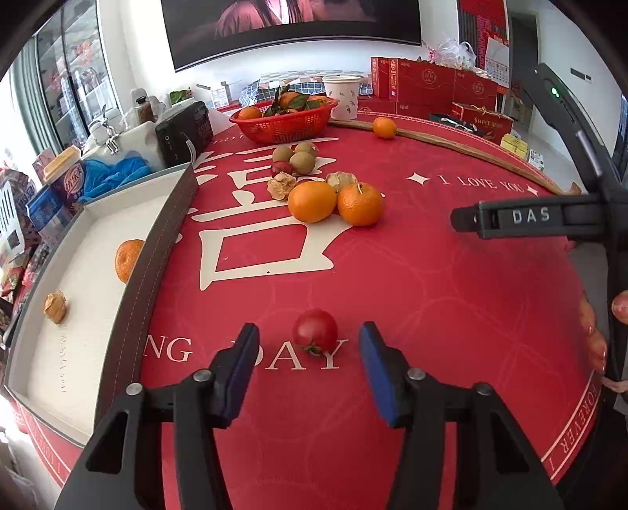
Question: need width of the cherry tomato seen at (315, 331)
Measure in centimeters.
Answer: 2.2 centimeters

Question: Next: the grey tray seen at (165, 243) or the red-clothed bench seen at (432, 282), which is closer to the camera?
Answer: the red-clothed bench

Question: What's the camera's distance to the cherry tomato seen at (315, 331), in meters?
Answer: 0.110 meters

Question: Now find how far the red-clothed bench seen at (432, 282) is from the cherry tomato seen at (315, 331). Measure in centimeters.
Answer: 8.6 centimeters

